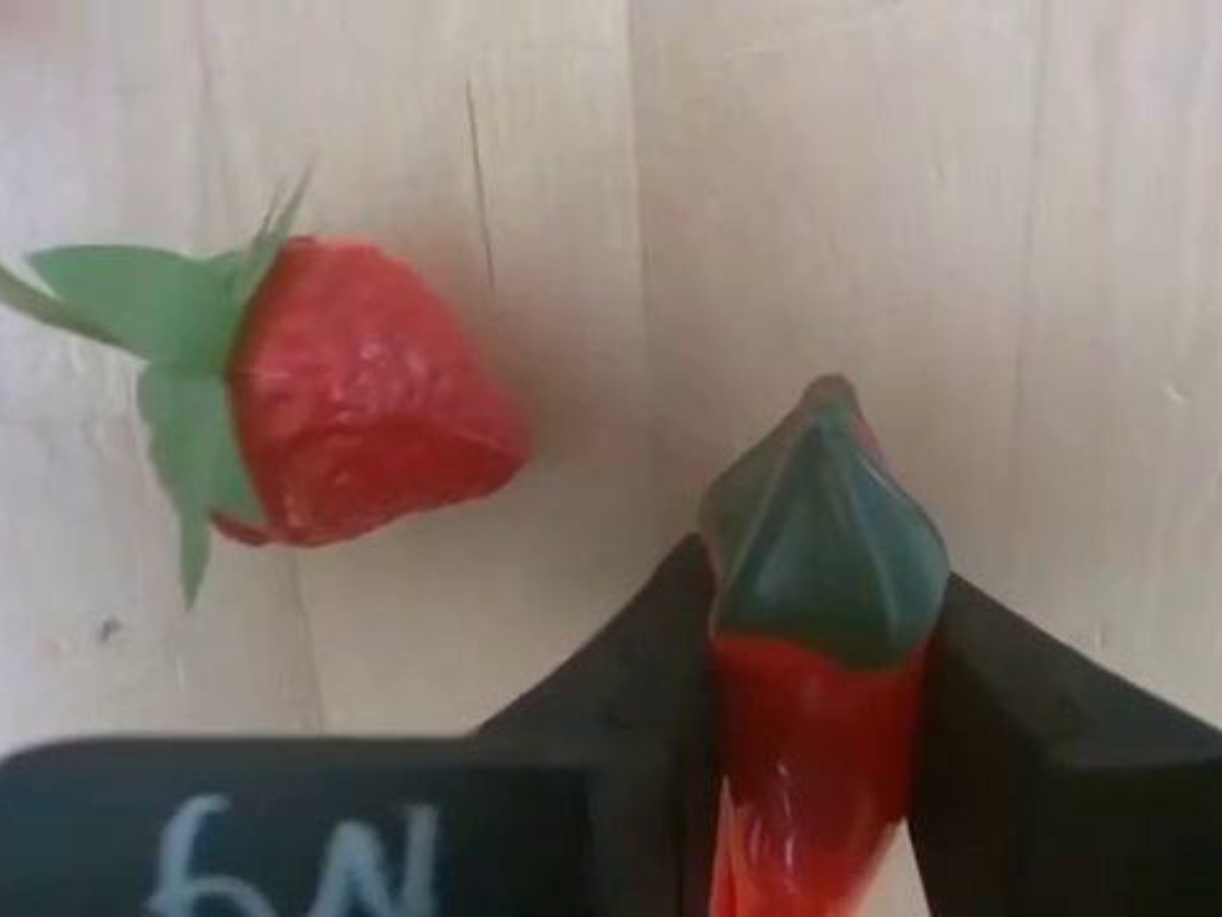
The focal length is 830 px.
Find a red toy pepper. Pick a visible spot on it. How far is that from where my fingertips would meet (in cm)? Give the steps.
Where the fingertips would meet: at (798, 598), depth ~ 10.9 cm
Red toy pepper: at (821, 536), depth ~ 7.4 cm
Forward = object depth - fingertip depth = 7.4 - 10.9 = -3.5 cm
Right of the fingertips ~ -0.1 cm
Down from the fingertips ~ -1.2 cm
Distance = sqrt(forward**2 + right**2 + down**2) = sqrt((-3.5)**2 + (-0.1)**2 + (-1.2)**2) = 3.7 cm
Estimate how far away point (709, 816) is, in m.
0.083
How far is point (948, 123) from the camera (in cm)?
8.9
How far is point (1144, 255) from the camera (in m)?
0.095
